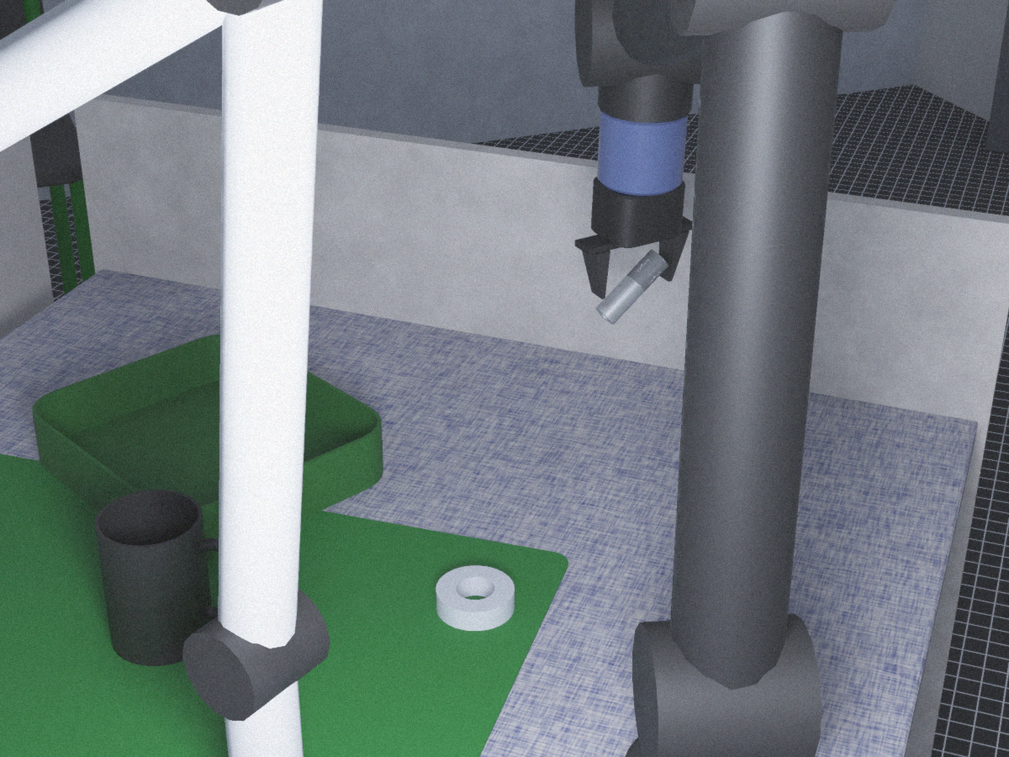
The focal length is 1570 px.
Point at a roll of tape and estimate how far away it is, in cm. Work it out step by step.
Position in the image: (475, 610)
Edges: (436, 598), (514, 598)
Span in pixels = 514 - 436 = 78 px
True span ≈ 6.3 cm
Distance = focal length · true span / span in pixels = 1570 · 6.3 / 78 = 126.8 cm
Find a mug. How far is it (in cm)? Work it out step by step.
Position in the image: (154, 575)
Edges: (150, 489), (174, 663)
Span in pixels = √((174 - 150)² + (663 - 489)²) = 176 px
True span ≈ 13.8 cm
Distance = focal length · true span / span in pixels = 1570 · 13.8 / 176 = 123.1 cm
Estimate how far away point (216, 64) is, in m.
3.720
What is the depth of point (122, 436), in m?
1.550
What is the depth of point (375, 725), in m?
1.181
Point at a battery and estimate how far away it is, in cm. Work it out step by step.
Position in the image: (631, 287)
Edges: (603, 318), (660, 256)
Span in pixels = √((660 - 603)² + (318 - 256)²) = 84 px
True span ≈ 7.2 cm
Distance = focal length · true span / span in pixels = 1570 · 7.2 / 84 = 134.6 cm
